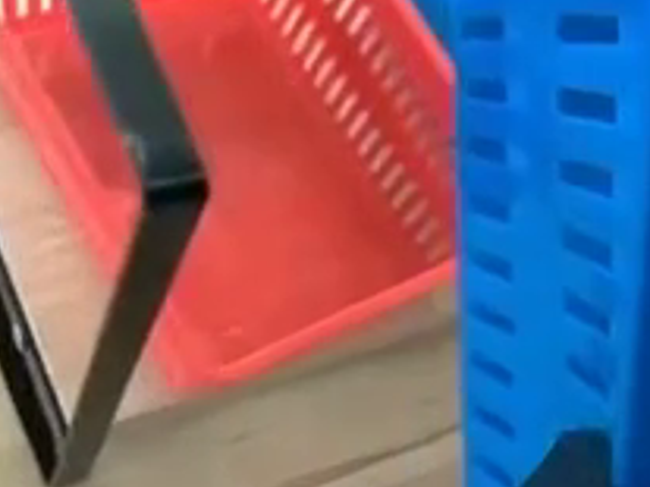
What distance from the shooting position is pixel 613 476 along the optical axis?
88mm

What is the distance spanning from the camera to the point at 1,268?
0.997 feet

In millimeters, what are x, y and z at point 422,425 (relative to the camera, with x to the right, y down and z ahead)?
(35, 65, 362)

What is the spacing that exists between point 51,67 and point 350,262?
0.105 meters

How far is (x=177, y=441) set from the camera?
0.338m

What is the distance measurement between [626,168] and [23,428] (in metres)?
0.275

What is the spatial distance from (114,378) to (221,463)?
9.9 centimetres

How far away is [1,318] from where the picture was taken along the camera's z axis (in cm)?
34.0

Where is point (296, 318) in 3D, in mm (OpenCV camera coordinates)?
(-7, 24, 330)

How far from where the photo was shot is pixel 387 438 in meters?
0.356

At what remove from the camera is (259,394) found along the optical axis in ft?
1.161

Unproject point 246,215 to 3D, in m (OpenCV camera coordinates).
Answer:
(-0.023, -0.009, 0.341)

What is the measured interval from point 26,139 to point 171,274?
13.7 centimetres

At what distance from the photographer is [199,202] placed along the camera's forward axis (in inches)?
7.02

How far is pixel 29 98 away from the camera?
0.285 meters

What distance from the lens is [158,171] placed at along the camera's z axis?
175 mm
